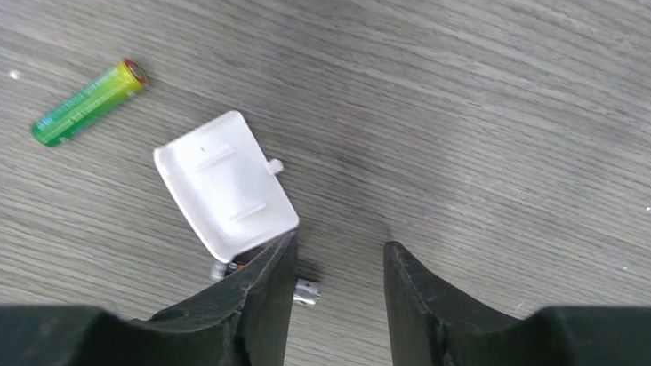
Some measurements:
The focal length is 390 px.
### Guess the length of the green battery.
approx. 0.044 m

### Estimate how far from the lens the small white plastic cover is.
approx. 0.144 m

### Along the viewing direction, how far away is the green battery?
approx. 0.127 m

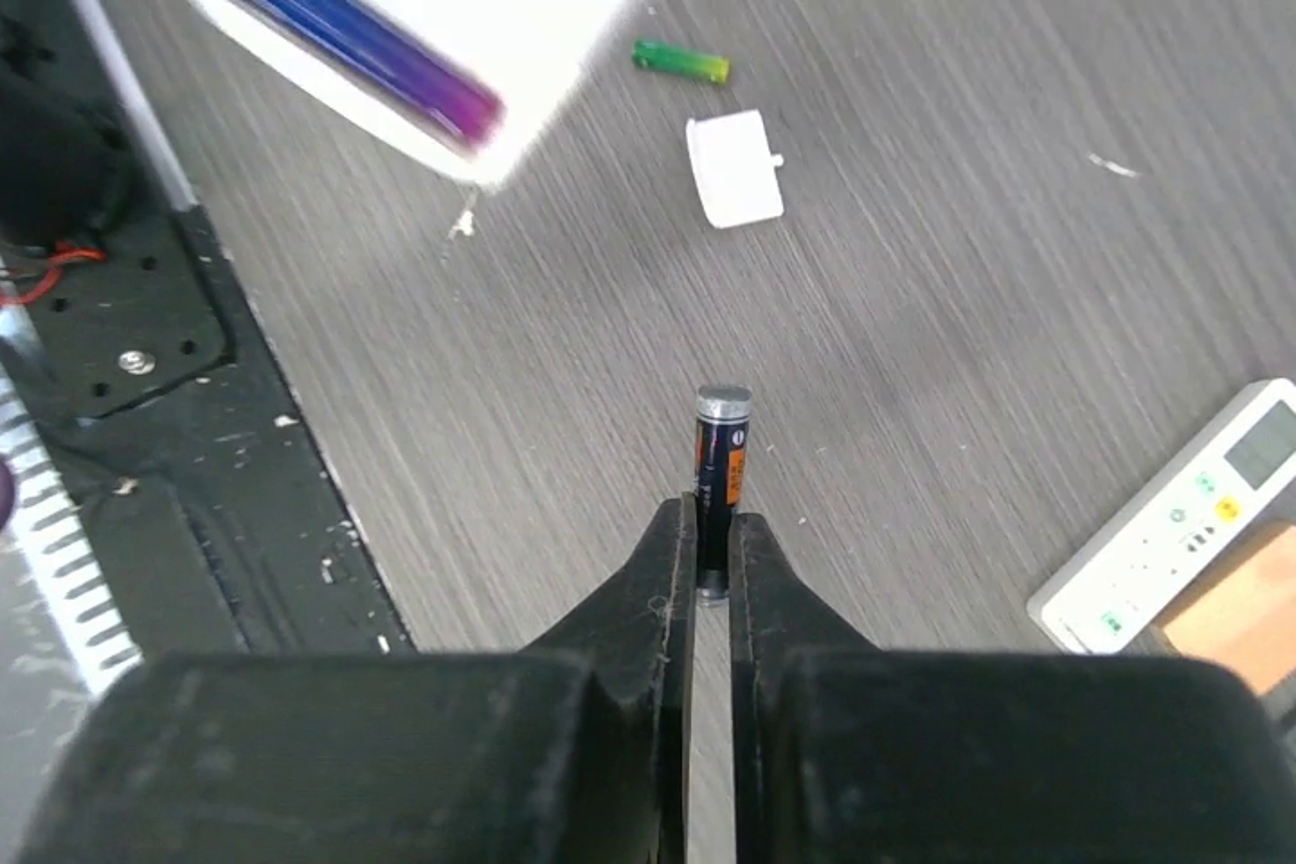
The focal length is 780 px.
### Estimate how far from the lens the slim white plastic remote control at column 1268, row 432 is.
approx. 0.330 m

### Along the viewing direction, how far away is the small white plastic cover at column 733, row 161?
approx. 0.346 m

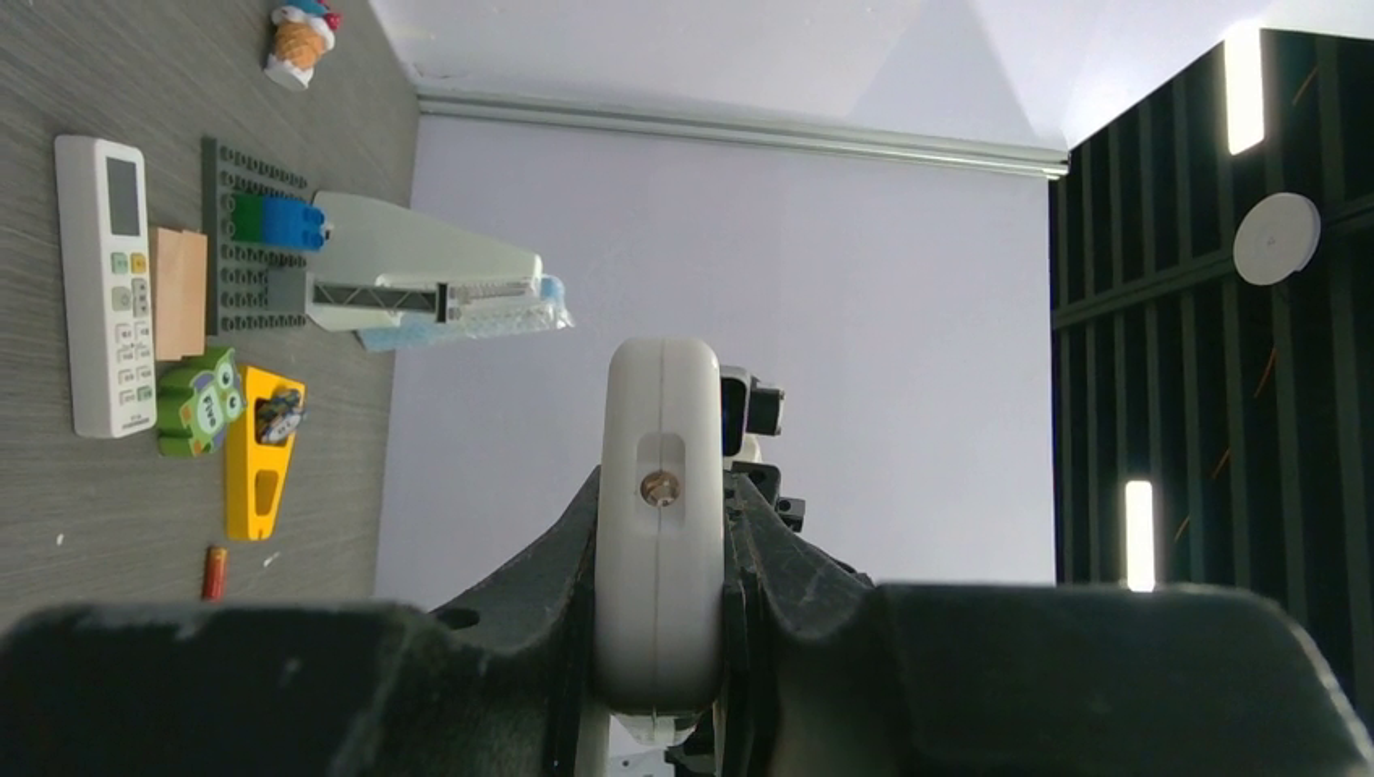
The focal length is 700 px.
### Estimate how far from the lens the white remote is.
approx. 0.339 m

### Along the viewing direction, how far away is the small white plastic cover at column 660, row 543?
approx. 0.090 m

